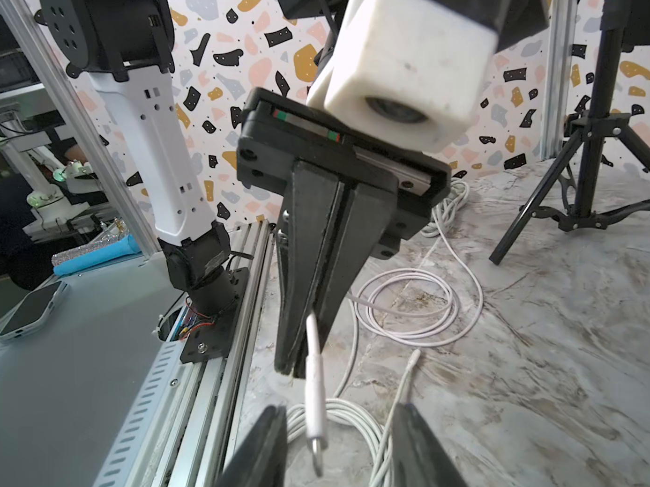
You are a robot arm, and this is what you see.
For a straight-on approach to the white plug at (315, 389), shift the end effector 9 mm left and 5 mm up.
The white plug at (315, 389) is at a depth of 98 mm.
